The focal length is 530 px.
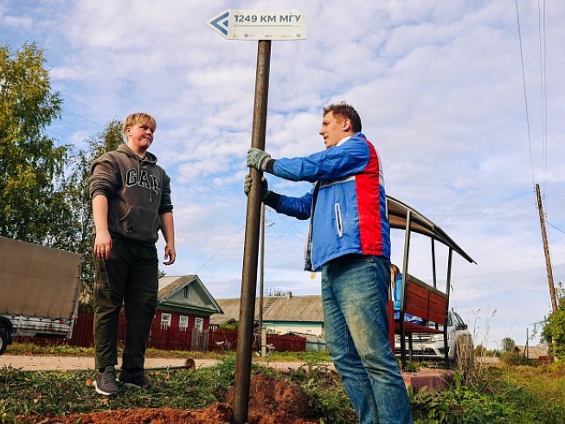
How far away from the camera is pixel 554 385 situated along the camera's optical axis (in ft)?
28.8

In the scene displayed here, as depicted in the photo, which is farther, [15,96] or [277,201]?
[15,96]

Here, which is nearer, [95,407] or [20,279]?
[95,407]

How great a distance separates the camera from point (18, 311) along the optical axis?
38.4 ft

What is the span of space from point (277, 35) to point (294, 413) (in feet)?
8.35

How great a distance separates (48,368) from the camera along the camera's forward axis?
21.2 feet

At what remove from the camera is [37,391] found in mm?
3505

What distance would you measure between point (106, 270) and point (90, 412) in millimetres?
982

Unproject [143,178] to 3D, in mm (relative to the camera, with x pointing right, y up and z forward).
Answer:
(-1059, 253, 4045)

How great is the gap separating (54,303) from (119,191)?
9967 mm

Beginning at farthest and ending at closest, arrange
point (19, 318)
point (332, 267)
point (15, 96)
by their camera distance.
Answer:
point (15, 96) > point (19, 318) > point (332, 267)

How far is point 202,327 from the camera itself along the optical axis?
123 ft

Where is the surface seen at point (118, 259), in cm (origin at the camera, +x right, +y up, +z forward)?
(-116, -33, 378)

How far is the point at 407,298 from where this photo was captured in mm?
5629

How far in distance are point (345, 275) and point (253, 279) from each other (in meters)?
0.63

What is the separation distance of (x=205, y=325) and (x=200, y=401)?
116 ft

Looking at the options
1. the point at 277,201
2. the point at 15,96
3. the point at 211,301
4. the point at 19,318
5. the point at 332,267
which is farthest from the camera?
the point at 211,301

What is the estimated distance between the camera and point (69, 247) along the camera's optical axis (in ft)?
86.4

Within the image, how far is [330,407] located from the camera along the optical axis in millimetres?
3782

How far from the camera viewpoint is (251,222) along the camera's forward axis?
329 cm

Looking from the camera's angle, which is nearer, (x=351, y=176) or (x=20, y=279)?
(x=351, y=176)

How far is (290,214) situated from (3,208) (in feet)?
71.4

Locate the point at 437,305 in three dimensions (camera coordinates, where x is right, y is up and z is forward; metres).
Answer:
(2.07, -1.26, 7.08)
